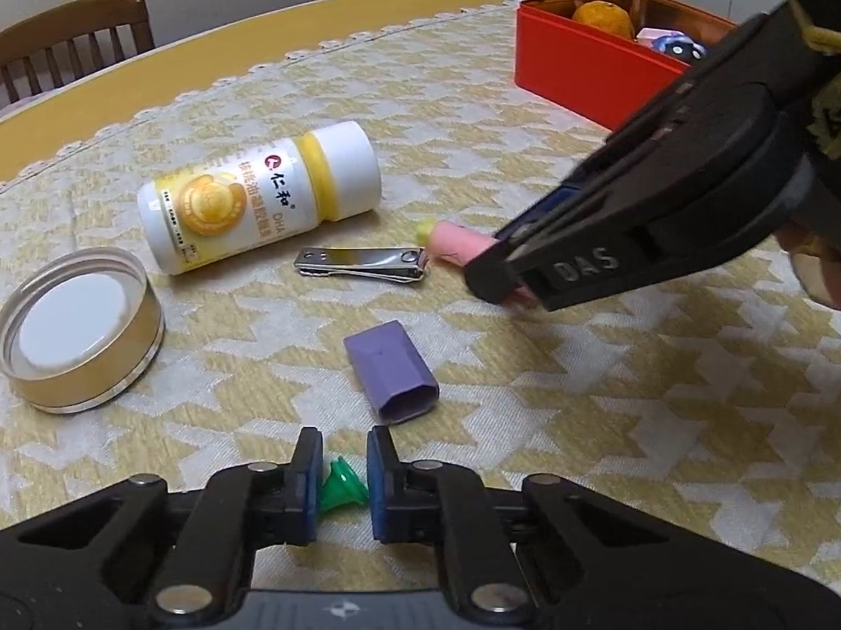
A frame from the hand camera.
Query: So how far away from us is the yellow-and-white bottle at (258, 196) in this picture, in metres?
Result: Around 0.224 m.
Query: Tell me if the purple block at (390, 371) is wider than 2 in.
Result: Nope.
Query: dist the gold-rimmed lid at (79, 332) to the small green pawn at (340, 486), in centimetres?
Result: Around 12.4 cm.
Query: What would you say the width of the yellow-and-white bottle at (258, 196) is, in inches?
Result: Around 1.7 in.
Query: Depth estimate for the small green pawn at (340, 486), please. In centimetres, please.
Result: Around 15.1 cm.
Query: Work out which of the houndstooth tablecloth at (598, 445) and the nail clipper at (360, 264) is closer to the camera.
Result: The houndstooth tablecloth.
